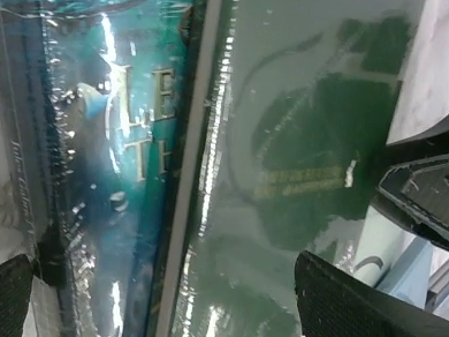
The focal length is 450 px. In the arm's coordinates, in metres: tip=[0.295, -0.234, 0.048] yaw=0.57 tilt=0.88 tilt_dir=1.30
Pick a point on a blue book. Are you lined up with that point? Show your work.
Blue book: at (89, 6)
Going straight down, the gripper lands at: (140, 253)
Gap right in the image ~ -0.018 m
Gap up in the image ~ 0.078 m
Image right, in the arm's axes = (cos(yaw), sin(yaw)) = (cos(0.57), sin(0.57)) = (0.842, 0.540)
Image up, in the arm's axes = (-sin(yaw), cos(yaw)) = (-0.540, 0.842)
Move = gap right * image right + gap up * image up = -0.018 * (0.842, 0.540) + 0.078 * (-0.540, 0.842) = (-0.057, 0.056) m
New position = tip + move = (0.295, -0.234) + (-0.057, 0.056) = (0.238, -0.178) m
Distance to move = sqrt((-0.057)**2 + 0.056**2) = 0.080 m
Lined up (within 0.02 m)? 0.080 >= 0.02, so no
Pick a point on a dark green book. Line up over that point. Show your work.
Dark green book: at (312, 15)
Going straight down, the gripper lands at: (140, 253)
Gap right in the image ~ 0.065 m
Gap up in the image ~ 0.078 m
Image right, in the arm's axes = (cos(yaw), sin(yaw)) = (cos(0.57), sin(0.57)) = (0.842, 0.540)
Image up, in the arm's axes = (-sin(yaw), cos(yaw)) = (-0.540, 0.842)
Move = gap right * image right + gap up * image up = 0.065 * (0.842, 0.540) + 0.078 * (-0.540, 0.842) = (0.013, 0.101) m
New position = tip + move = (0.295, -0.234) + (0.013, 0.101) = (0.308, -0.133) m
Distance to move = sqrt(0.013**2 + 0.101**2) = 0.102 m
Lined up already (within 0.02 m)? 0.102 >= 0.02, so no
